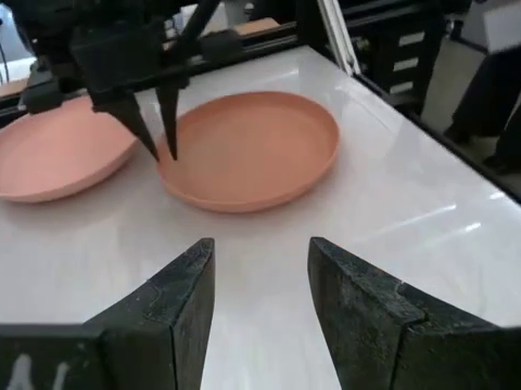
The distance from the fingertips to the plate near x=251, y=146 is 27.1 cm.
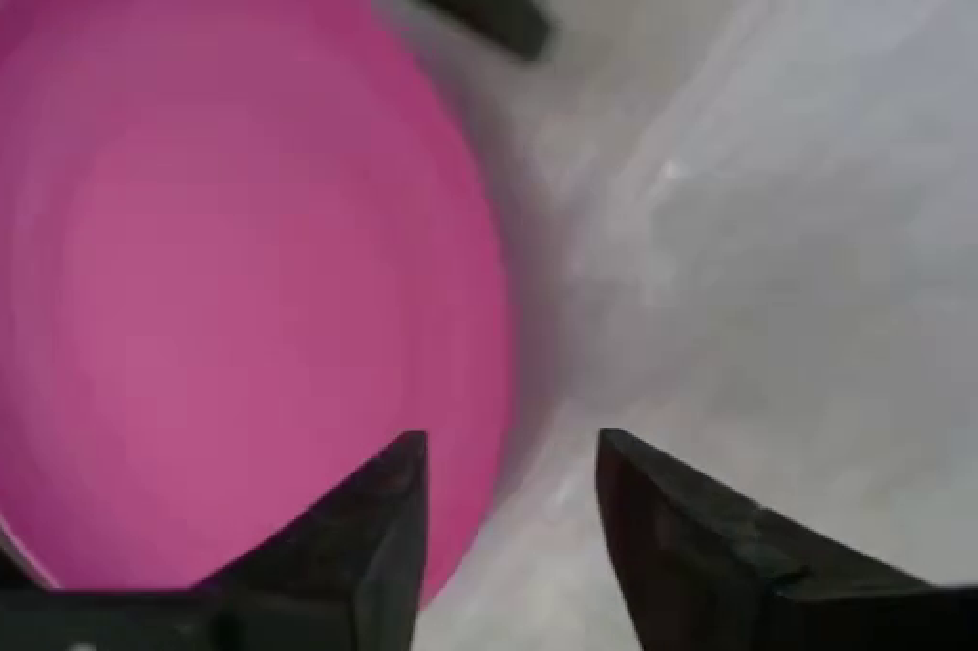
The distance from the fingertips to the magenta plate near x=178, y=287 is 13.7 cm.
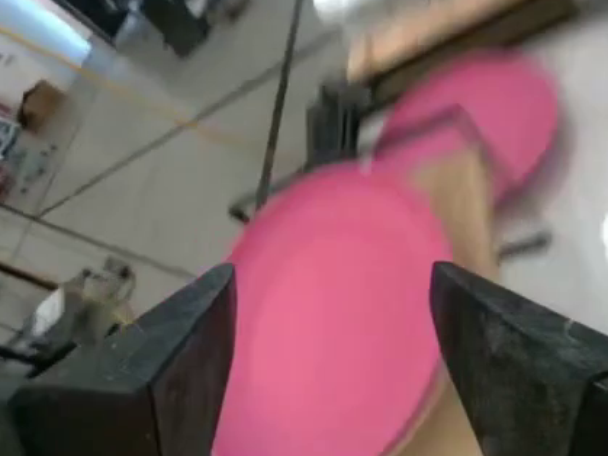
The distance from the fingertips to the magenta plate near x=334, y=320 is 19.2 cm.
